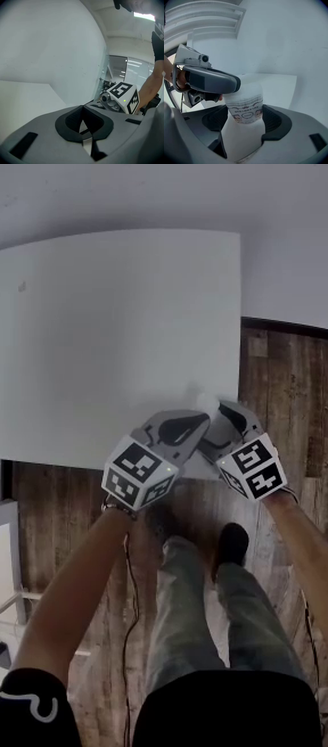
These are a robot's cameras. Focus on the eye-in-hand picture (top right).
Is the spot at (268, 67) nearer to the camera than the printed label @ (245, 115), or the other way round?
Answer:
the printed label @ (245, 115)
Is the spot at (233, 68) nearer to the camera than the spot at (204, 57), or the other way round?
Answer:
the spot at (204, 57)
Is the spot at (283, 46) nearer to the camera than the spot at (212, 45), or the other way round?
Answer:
the spot at (283, 46)
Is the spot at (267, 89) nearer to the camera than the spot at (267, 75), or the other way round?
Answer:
the spot at (267, 89)
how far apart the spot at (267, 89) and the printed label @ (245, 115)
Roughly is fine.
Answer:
About 20 centimeters apart.
